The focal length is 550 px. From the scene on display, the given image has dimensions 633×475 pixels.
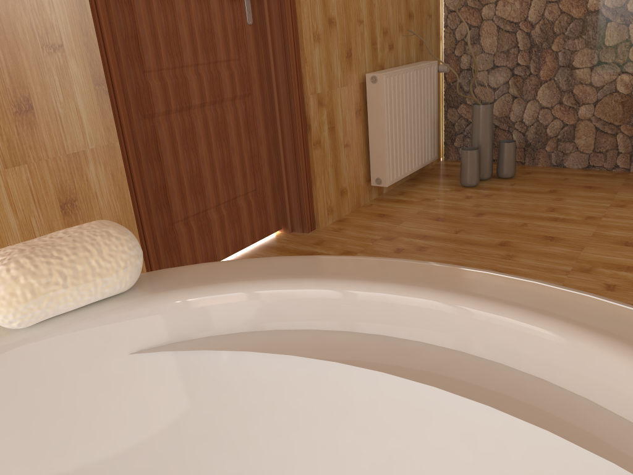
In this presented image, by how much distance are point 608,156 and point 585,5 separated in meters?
0.86

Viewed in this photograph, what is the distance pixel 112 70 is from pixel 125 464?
1.43 m

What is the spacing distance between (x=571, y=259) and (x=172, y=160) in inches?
63.8

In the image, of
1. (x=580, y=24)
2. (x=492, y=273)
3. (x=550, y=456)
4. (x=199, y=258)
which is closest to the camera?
(x=550, y=456)

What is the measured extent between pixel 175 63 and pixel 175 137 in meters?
0.28

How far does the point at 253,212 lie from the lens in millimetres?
2546

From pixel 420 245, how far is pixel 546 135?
1.50m

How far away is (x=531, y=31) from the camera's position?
3.24 metres

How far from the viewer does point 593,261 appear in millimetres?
2143

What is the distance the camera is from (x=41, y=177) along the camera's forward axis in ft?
5.11

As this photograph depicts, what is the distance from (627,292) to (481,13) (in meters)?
2.15

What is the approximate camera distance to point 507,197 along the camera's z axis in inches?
117

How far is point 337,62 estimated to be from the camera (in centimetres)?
266

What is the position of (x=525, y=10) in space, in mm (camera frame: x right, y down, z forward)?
(1226, -1335, 3222)

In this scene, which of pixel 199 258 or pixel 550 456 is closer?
pixel 550 456

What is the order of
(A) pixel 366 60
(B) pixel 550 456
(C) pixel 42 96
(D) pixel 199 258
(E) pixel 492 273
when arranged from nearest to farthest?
(B) pixel 550 456 < (E) pixel 492 273 < (C) pixel 42 96 < (D) pixel 199 258 < (A) pixel 366 60

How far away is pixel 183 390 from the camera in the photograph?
0.60 m

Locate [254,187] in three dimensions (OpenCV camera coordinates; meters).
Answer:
(-0.29, -0.23, 2.54)

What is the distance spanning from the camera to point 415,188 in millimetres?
3268

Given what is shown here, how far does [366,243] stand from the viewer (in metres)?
2.52

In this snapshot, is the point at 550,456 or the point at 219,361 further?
the point at 219,361

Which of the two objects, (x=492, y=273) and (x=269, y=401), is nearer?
(x=492, y=273)

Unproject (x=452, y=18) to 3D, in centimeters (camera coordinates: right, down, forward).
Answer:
(87, -139, 348)
